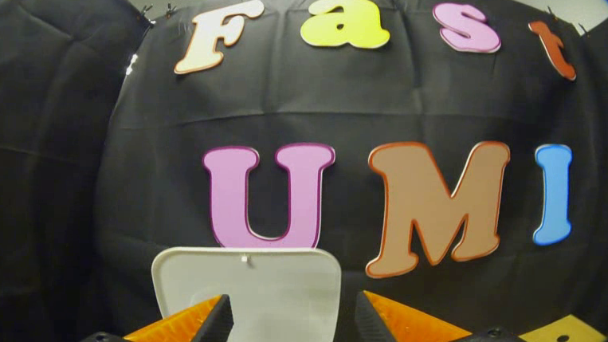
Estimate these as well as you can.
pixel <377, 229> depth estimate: 46 centimeters
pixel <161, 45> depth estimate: 67 centimeters
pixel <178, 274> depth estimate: 19 centimeters
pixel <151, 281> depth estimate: 56 centimeters
